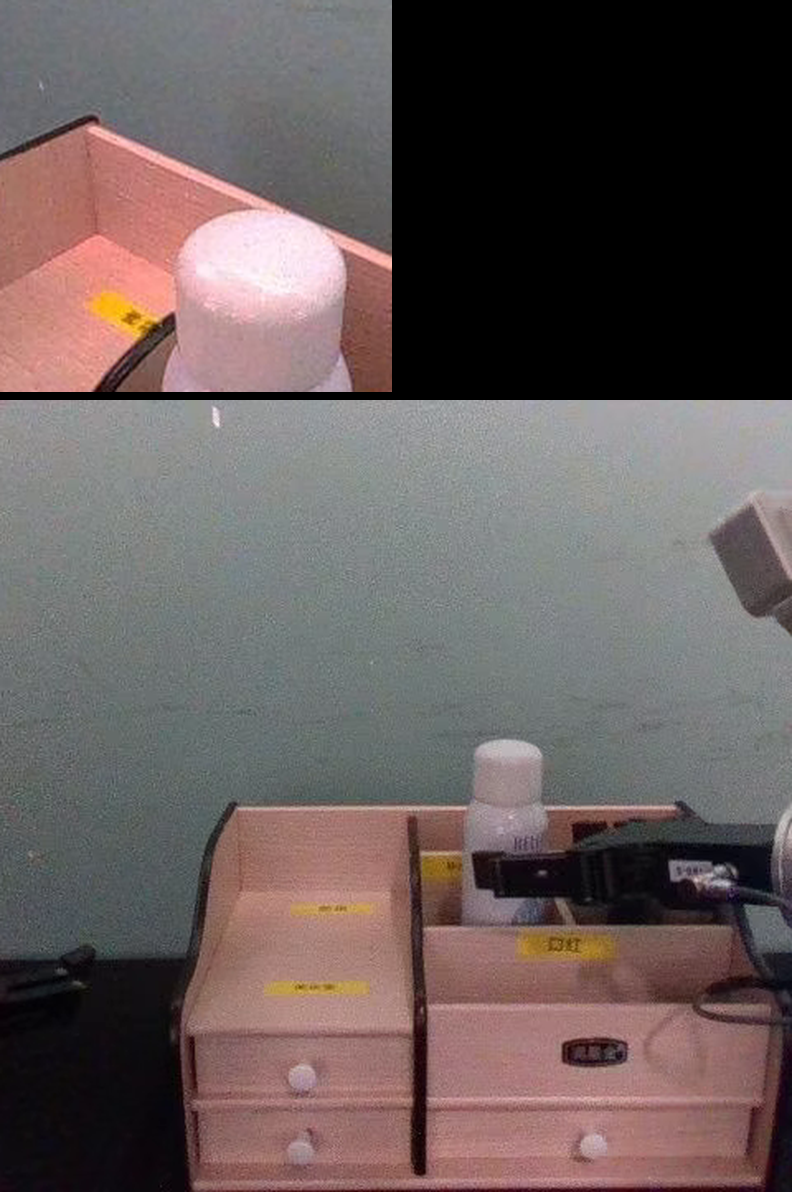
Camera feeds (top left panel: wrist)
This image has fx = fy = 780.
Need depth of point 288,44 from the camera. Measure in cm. The camera is separated from point 288,44 by 35.8 centimetres.
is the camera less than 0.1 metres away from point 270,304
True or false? false
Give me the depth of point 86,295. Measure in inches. The camera is separated from point 86,295 by 12.5 inches.
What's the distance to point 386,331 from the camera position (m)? Looking through the camera, point 386,331 is about 0.253 metres away.
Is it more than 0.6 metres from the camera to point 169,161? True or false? false
